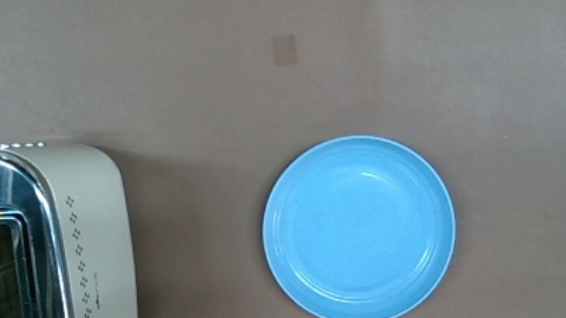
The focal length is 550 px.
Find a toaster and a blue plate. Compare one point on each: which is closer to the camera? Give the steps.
Toaster: pixel (26, 219), depth ≈ 39.9 cm
Blue plate: pixel (359, 219), depth ≈ 58.1 cm
Comparison: 39.9 < 58.1
Closer to the camera: toaster
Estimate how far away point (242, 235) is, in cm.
58.7
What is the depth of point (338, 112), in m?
0.57
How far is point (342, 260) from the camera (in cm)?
58.5
